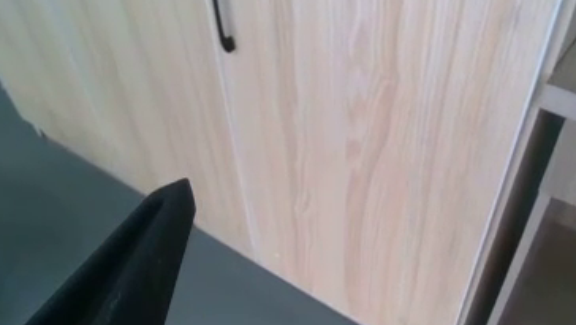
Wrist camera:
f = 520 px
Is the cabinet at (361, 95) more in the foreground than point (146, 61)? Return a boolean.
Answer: True
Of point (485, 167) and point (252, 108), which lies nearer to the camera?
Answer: point (485, 167)
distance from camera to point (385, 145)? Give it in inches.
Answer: 26.2
